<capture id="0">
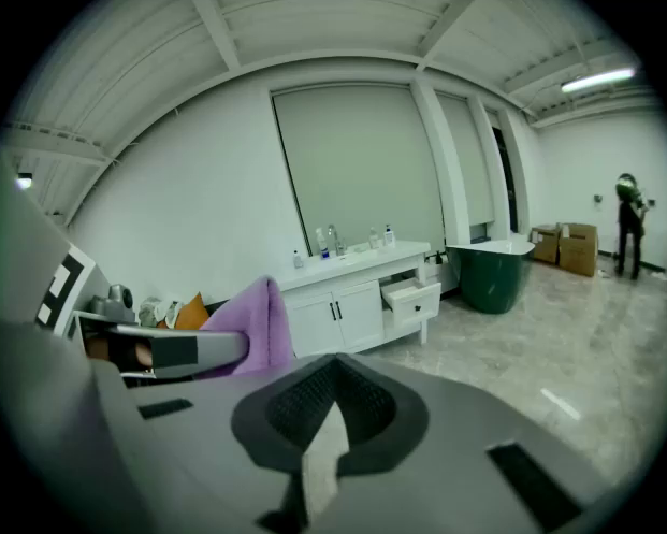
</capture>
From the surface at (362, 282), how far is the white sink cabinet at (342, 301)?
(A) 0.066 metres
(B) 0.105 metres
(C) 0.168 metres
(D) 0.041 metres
(C)
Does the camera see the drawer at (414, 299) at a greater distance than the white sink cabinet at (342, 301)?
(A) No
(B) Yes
(A)
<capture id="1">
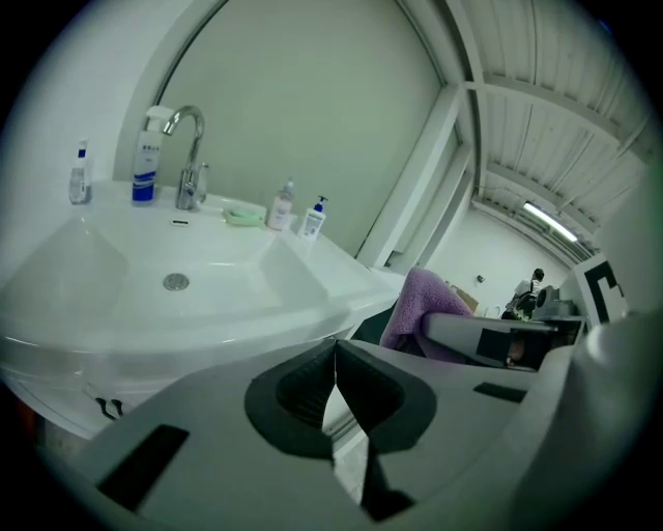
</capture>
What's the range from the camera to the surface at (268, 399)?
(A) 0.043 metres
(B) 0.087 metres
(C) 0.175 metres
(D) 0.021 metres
(A)
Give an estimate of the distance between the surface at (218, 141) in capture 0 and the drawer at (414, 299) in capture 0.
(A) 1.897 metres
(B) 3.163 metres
(A)
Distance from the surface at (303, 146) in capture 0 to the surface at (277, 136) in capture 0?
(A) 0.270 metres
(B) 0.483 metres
(A)
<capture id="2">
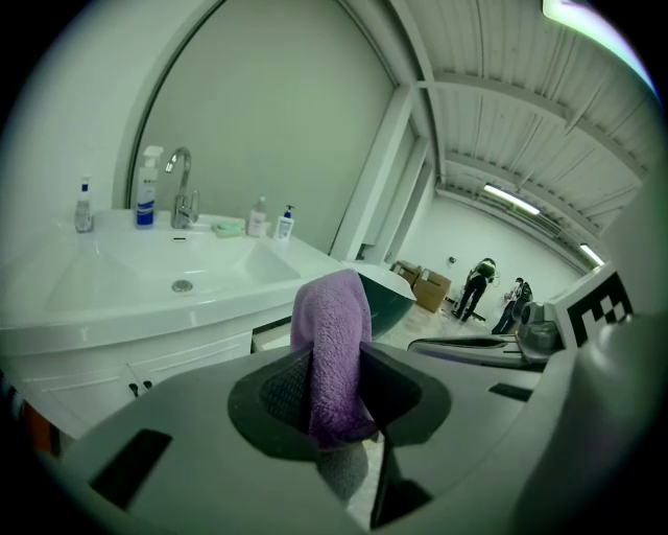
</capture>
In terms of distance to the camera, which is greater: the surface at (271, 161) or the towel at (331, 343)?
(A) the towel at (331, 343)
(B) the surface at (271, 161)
(B)
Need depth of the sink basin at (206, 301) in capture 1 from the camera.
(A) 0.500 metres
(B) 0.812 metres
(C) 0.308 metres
(C)
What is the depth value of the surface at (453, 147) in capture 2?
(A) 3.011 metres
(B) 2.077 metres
(B)
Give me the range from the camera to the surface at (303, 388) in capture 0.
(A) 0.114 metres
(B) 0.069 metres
(B)
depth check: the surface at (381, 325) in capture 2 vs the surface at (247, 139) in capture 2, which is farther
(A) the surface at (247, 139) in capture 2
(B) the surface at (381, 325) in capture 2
(B)
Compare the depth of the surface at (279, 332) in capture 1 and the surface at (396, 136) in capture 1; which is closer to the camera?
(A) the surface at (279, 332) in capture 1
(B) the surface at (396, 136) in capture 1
(A)
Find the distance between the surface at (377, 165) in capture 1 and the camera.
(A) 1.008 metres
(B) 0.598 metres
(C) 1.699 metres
(A)
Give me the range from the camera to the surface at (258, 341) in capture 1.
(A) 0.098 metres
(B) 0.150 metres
(B)
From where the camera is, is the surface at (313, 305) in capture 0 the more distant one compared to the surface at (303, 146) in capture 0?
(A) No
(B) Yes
(A)
